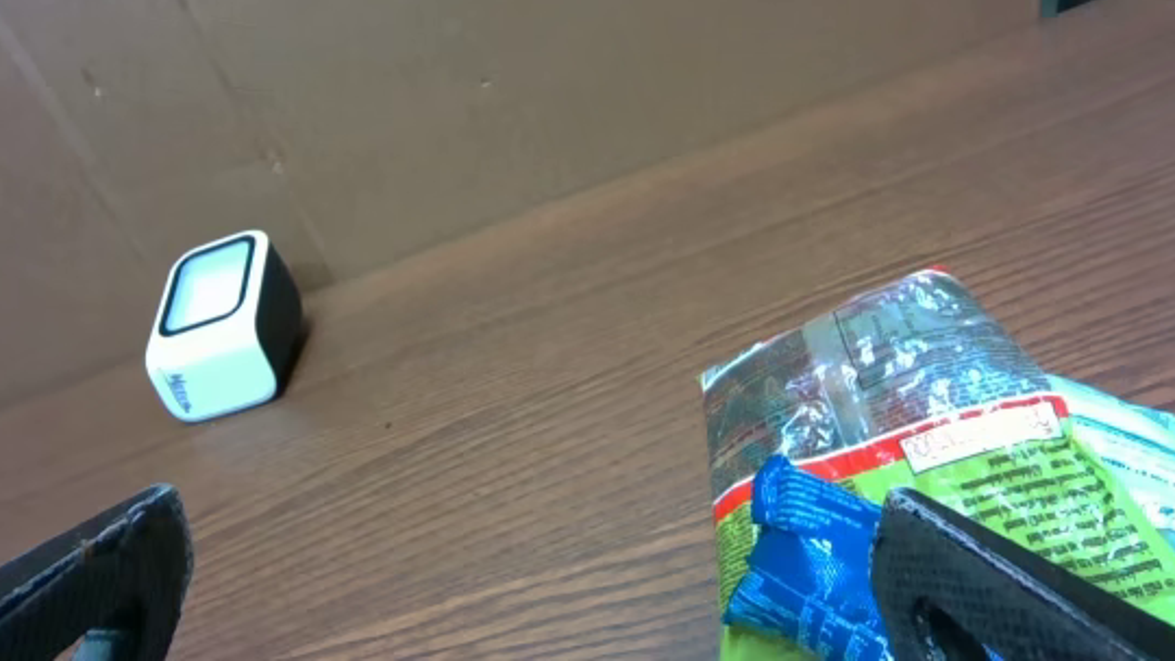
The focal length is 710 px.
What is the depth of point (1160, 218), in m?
0.35
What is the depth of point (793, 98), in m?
0.61
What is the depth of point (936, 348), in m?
0.26
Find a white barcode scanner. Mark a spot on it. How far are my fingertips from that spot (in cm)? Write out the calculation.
Where the fingertips would meet: at (525, 525), depth ≈ 9.5 cm
White barcode scanner: at (225, 342), depth ≈ 48.4 cm
Forward = object depth − fingertip depth = 48.4 − 9.5 = 38.9 cm
Right of the fingertips ≈ -20.7 cm
Down from the fingertips ≈ 1.8 cm
Total distance = √(forward² + right² + down²) = √(38.9² + (-20.7)² + 1.8²) = 44.1 cm
